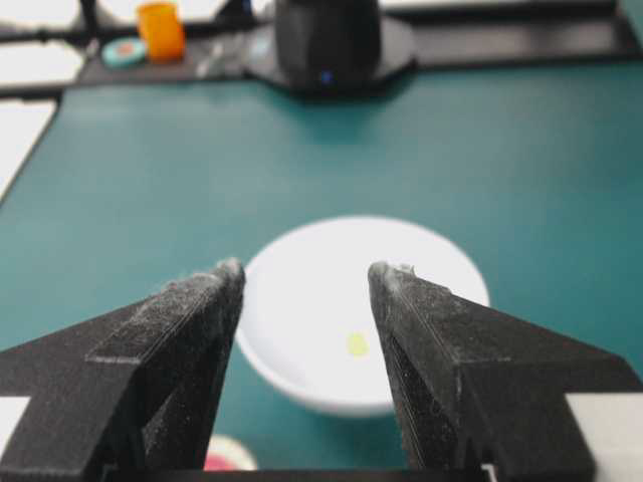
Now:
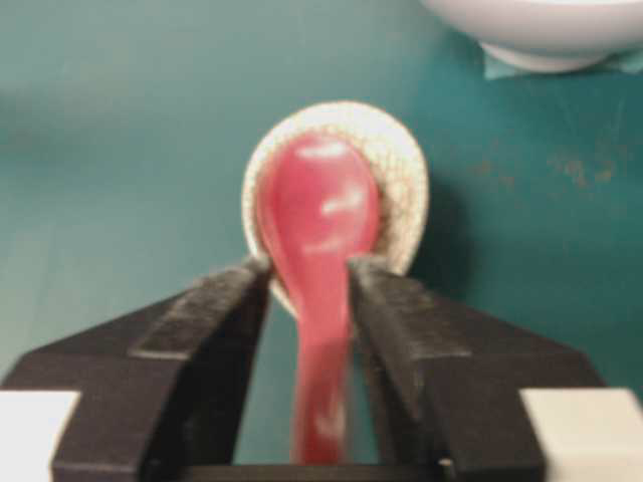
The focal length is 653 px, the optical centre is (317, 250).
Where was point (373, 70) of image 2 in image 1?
[248, 404]
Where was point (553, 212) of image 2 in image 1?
out of view
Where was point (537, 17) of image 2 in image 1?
[330, 407]
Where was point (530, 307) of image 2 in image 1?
out of view
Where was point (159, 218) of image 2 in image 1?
out of view
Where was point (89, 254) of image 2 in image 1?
out of view
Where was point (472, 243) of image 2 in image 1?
out of view
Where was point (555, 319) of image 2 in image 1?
out of view
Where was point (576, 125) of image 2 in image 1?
[369, 457]
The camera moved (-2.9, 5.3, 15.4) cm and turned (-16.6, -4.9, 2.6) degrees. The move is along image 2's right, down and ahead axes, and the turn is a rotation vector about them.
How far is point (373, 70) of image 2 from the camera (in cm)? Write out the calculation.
Same point in image 1: (248, 404)
Lens distortion: small
Without the rotation = (248, 404) rotated by (16.6, 4.9, -2.6) degrees = (308, 213)
Disparity in y = 213 - 70 = 143 px
Pixels from centre = 213 - 250 = -37 px
Depth = (focal length * move down - pixels from centre * move ahead) / disparity = (653 * 5.3 - (-37) * 15.4) / 143 = (3460.9 - (-569.8)) / 143 = 4030.7 / 143 = 28.2 cm
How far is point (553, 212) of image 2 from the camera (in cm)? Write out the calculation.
Same point in image 1: out of view, so can't triangulate
Depth by eye ~ 22.7 cm
